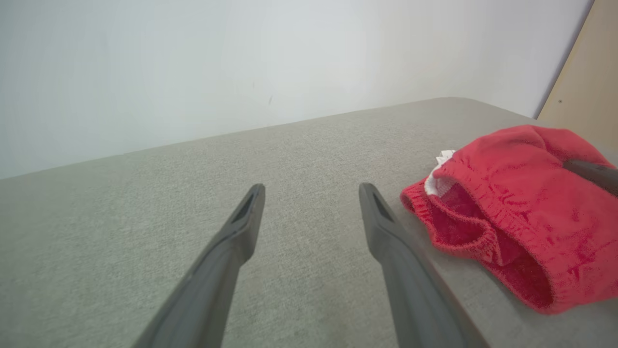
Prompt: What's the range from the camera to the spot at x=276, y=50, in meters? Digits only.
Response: 0.497

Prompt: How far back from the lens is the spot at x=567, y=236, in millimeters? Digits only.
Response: 151

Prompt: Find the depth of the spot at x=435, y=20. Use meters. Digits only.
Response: 0.608

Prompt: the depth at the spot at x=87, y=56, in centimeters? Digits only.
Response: 37.7

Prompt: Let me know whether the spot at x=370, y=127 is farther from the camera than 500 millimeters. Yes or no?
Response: no

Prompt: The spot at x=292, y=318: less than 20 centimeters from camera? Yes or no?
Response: yes

